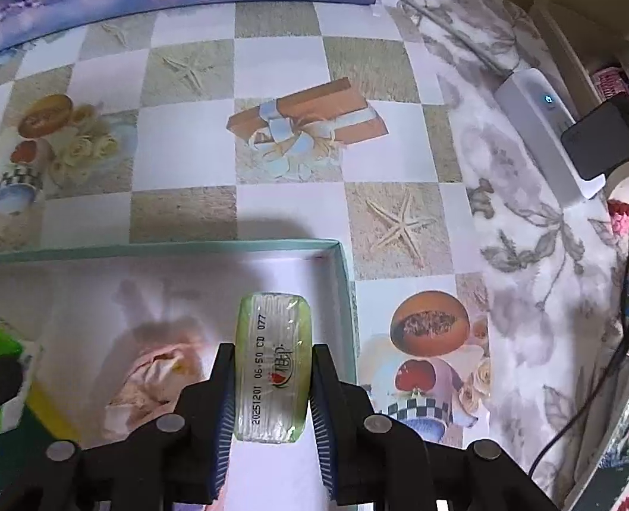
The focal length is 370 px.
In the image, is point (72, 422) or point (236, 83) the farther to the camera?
point (236, 83)

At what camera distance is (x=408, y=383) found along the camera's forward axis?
0.205 metres

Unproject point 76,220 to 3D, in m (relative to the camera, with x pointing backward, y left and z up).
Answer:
(-0.197, 0.151, 0.023)

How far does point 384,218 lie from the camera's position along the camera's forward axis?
225mm

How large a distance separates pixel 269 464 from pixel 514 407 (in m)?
0.167

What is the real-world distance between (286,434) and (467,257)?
170 mm

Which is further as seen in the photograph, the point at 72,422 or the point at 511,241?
the point at 511,241

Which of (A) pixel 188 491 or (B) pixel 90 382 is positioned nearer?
(A) pixel 188 491

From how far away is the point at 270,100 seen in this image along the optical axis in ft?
0.756

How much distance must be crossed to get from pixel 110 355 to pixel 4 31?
0.322 metres

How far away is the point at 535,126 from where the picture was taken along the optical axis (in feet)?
0.796

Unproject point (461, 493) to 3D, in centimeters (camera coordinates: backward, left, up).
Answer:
(-6.2, -3.4, -5.1)

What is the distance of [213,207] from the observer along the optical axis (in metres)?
0.211

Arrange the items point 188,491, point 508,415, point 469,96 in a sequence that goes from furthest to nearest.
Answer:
point 469,96, point 508,415, point 188,491

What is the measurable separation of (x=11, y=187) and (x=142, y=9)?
0.185 m

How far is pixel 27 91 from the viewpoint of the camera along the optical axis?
0.210m

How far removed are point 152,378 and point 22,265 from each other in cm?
11.8

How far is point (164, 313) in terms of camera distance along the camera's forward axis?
192 mm

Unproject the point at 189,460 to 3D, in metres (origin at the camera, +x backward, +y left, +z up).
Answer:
(-0.065, 0.025, -0.044)

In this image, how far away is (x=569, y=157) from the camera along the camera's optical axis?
23.0cm

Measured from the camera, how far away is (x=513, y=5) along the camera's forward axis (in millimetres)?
312

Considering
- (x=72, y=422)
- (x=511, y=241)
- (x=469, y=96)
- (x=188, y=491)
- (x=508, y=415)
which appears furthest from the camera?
(x=469, y=96)

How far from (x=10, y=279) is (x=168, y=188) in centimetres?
12.6
